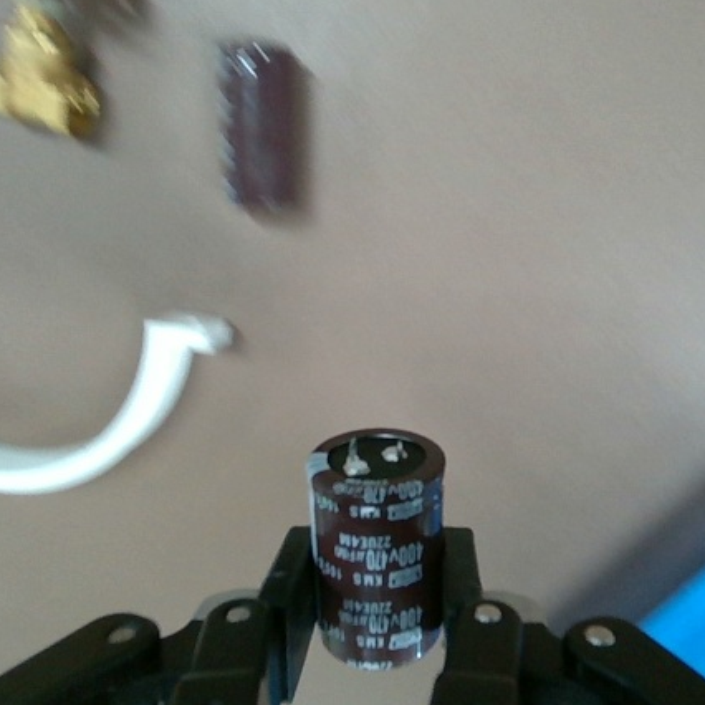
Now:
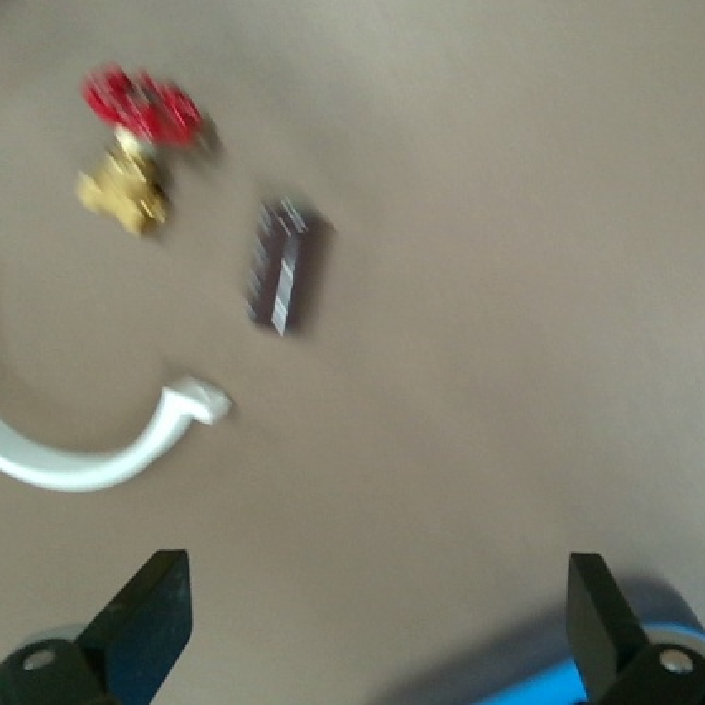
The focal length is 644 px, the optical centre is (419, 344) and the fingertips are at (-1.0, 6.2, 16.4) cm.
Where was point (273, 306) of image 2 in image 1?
[258, 177]
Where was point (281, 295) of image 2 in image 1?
[265, 161]
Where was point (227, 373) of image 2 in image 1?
[219, 294]
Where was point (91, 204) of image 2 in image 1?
[0, 105]
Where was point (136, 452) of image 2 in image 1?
[130, 418]
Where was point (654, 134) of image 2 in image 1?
out of view
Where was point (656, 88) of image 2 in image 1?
out of view
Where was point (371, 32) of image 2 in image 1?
out of view
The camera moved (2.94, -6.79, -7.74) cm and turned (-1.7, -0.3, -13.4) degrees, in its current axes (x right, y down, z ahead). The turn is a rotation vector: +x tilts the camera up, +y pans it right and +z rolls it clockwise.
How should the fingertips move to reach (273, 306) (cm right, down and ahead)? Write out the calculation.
In image 1: (258, 177)
Lens distortion: small
Corrected for the turn = (258, 177) rotated by (1.7, 0.3, 13.4) degrees = (306, 124)
Shift in y = 124 - 306 = -182 px
Pixels from centre = 124 - 344 = -220 px
Depth = (focal length × move down - pixels from centre × move ahead) / shift = (644 × (-6.79) - (-220) × (-7.74)) / (-182) = (-4372.76 - 1702.8) / (-182) = -6075.56 / (-182) = 33.4 cm
Right of the camera = (x - centre x) × depth / focal length = (273 - 419) × 33.4 / 644 = -7.6 cm
Down from the camera = (y - centre y) × depth / focal length = (306 - 344) × 33.4 / 644 = -2.0 cm
Offset = (right, down, depth) - fingertips = (-7.6, -2.0, 33.4) - (-1.0, 6.2, 16.4) = (-6.6, -8.2, 17.0) cm
Would the fingertips close on that exact spot? no
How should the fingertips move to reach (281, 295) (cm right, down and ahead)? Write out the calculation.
In image 1: (265, 161)
Lens distortion: small
Corrected for the turn = (265, 161) rotated by (1.7, 0.3, 13.4) degrees = (316, 110)
Shift in y = 110 - 295 = -185 px
Pixels from centre = 110 - 344 = -234 px
Depth = (focal length × move down - pixels from centre × move ahead) / shift = (644 × (-6.79) - (-234) × (-7.74)) / (-185) = (-4372.76 - 1811.16) / (-185) = -6183.92 / (-185) = 33.4 cm
Right of the camera = (x - centre x) × depth / focal length = (281 - 419) × 33.4 / 644 = -7.2 cm
Down from the camera = (y - centre y) × depth / focal length = (295 - 344) × 33.4 / 644 = -2.5 cm
Offset = (right, down, depth) - fingertips = (-7.2, -2.5, 33.4) - (-1.0, 6.2, 16.4) = (-6.2, -8.7, 17.0) cm
Would the fingertips close on that exact spot? no
